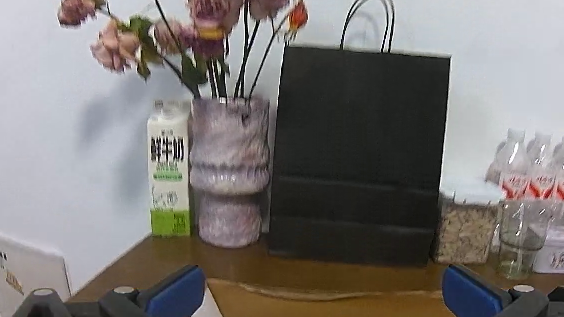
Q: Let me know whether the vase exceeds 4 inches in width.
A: yes
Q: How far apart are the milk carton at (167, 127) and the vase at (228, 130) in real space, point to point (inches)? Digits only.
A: 4.7
